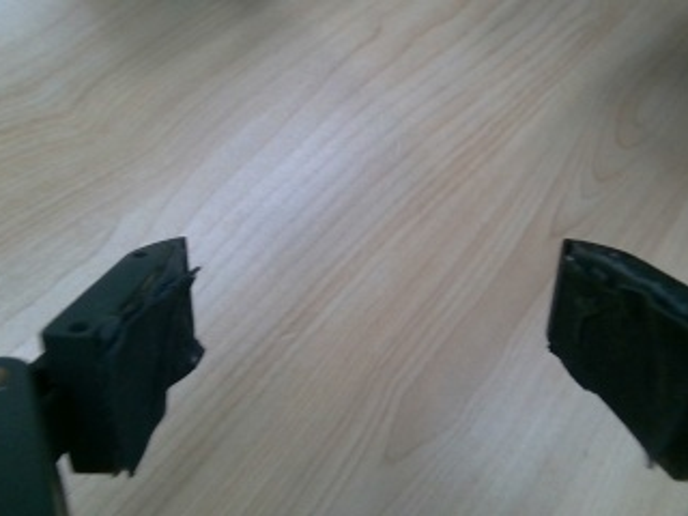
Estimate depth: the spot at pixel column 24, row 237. 15.6 centimeters.
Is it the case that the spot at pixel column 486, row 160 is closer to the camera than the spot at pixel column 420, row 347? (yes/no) No.
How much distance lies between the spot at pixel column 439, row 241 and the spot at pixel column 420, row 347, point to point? 4.6 centimeters.
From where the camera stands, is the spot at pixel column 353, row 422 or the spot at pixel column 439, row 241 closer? The spot at pixel column 353, row 422.
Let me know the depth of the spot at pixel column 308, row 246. 18.3 centimeters.
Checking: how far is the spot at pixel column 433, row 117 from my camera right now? 22.0 centimeters.
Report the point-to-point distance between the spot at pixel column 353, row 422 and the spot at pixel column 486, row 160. 13.4 centimeters.
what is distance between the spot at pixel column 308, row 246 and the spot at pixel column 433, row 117 9.1 centimeters.
